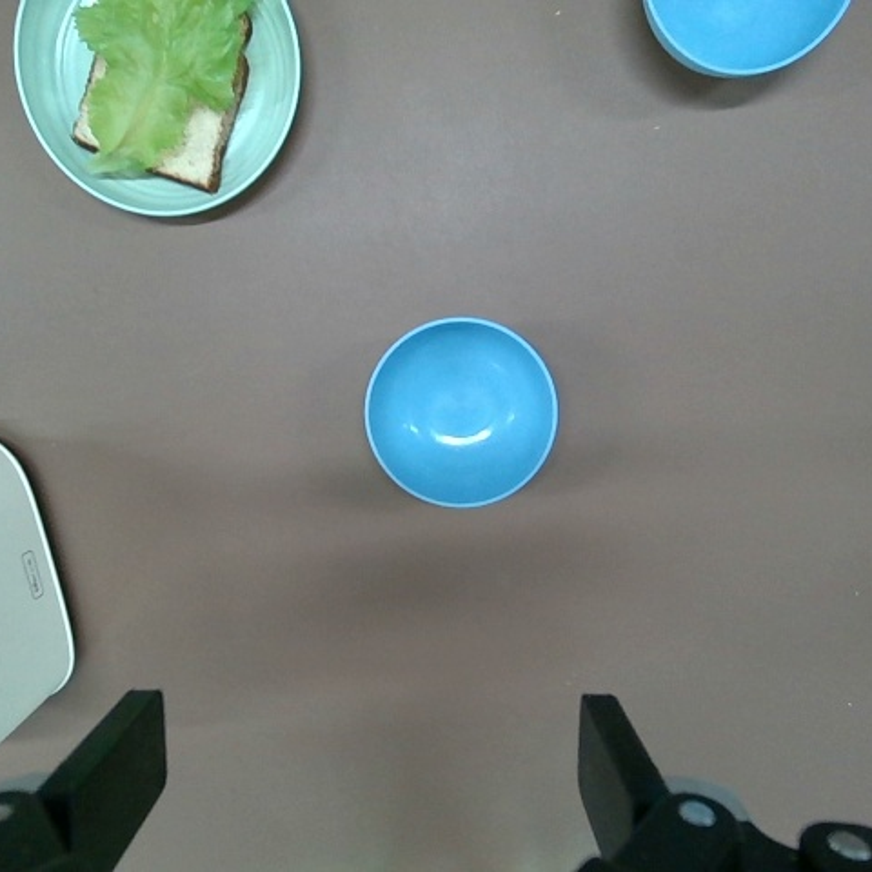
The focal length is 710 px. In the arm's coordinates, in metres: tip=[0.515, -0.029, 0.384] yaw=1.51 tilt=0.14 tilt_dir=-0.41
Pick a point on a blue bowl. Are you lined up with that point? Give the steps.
Blue bowl: pixel (460, 395)
Going straight down, the gripper lands at: (430, 415)
Gap right in the picture ~ 0.022 m
Gap up in the picture ~ 0.014 m
Picture right, in the arm's axes = (cos(yaw), sin(yaw)) = (cos(1.51), sin(1.51)) = (0.061, 0.998)
Picture up, in the arm's axes = (-sin(yaw), cos(yaw)) = (-0.998, 0.061)
Move = gap right * picture right + gap up * picture up = 0.022 * (0.061, 0.998) + 0.014 * (-0.998, 0.061) = (-0.013, 0.023) m
New position = tip + move = (0.515, -0.029) + (-0.013, 0.023) = (0.502, -0.006) m
Distance to move = sqrt((-0.013)**2 + 0.023**2) = 0.026 m
Lined up (within 0.02 m)? 0.026 >= 0.02, so no
